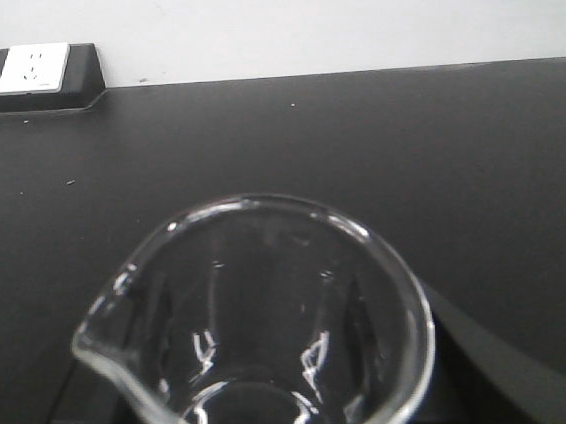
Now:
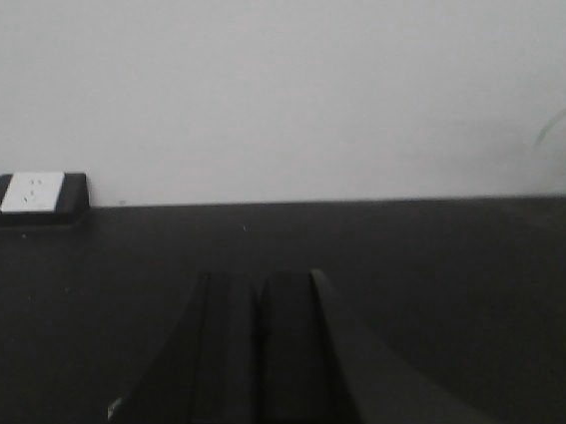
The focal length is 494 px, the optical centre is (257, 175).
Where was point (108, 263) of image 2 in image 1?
[122, 151]
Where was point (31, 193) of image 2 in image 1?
[31, 69]
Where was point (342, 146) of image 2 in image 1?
out of view
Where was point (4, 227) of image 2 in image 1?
[4, 113]
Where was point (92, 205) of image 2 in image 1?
[107, 84]
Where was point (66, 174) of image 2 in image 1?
[71, 46]
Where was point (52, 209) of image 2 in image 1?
[56, 87]
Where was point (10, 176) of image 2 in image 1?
[6, 50]
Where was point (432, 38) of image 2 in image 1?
out of view
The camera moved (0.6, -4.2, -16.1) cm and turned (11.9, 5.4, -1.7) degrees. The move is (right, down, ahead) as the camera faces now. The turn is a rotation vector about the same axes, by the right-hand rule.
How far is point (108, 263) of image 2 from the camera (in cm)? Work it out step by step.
Match in image 1: (122, 151)
Lens distortion: small
Without the rotation = (122, 151) rotated by (-11.9, -5.4, 1.7) degrees = (68, 250)
Parallax in x = 68 - 108 = -40 px
Pixels from centre = 68 - 257 = -189 px
Depth = (focal length · move right - pixels from centre · move ahead) / parallax = (494 · 0.6 - (-189) · (-16.1)) / (-40) = (296.4 - 3042.9) / (-40) = -2746.5 / (-40) = 68.7 cm
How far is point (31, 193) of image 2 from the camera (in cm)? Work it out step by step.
Match in image 1: (31, 69)
Lens distortion: small
Without the rotation = (31, 69) rotated by (-11.9, -5.4, 1.7) degrees = (-20, 163)
Parallax in x = -20 - 31 = -51 px
Pixels from centre = -20 - 257 = -277 px
Depth = (focal length · move right - pixels from centre · move ahead) / parallax = (494 · 0.6 - (-277) · (-16.1)) / (-51) = (296.4 - 4459.7) / (-51) = -4163.3 / (-51) = 81.6 cm
